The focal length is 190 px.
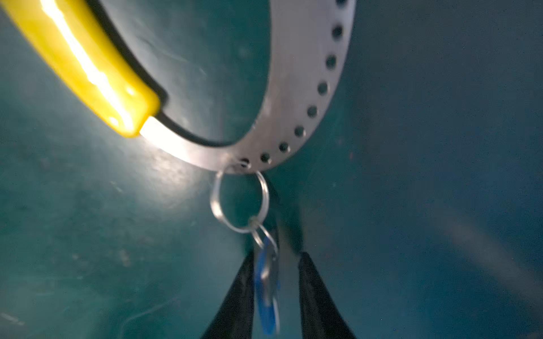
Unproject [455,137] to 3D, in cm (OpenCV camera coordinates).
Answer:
(7.7, -0.7, 8.0)

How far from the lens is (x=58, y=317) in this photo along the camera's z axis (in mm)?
98

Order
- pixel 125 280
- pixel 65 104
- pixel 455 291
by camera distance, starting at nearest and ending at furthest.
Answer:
pixel 65 104, pixel 125 280, pixel 455 291

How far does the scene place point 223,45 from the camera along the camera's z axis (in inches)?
2.37

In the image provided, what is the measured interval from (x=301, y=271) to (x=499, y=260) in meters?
0.126

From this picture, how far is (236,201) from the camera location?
0.082 meters

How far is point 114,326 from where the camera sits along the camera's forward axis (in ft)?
0.344

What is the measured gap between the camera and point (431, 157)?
0.272 ft

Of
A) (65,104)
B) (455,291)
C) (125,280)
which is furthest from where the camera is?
(455,291)

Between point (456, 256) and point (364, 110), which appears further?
point (456, 256)

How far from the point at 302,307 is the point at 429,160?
0.271 feet

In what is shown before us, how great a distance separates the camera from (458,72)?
0.070 metres

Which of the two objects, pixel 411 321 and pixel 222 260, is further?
pixel 411 321

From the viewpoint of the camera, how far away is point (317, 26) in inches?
2.39

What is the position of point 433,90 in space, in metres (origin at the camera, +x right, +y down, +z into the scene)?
(0.061, -0.023, 0.072)

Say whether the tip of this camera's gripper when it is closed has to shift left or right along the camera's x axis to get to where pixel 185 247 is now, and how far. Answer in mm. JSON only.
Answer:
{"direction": "left", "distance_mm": 40}

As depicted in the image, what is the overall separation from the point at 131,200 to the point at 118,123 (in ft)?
0.105

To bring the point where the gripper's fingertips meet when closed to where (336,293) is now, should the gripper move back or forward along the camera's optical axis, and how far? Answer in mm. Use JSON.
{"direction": "forward", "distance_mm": 17}

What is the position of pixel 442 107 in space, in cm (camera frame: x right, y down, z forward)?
(6.7, -1.7, 7.5)

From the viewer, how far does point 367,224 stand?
9.4cm

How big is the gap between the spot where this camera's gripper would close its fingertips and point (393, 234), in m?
0.065

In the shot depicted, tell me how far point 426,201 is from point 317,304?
0.069m

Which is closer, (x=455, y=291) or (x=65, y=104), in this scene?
(x=65, y=104)

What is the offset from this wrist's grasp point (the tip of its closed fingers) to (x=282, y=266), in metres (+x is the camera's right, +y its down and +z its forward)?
(0.006, 0.004, 0.005)

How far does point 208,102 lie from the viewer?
0.066m

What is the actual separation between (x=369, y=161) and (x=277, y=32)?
59mm

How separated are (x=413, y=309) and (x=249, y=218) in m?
0.130
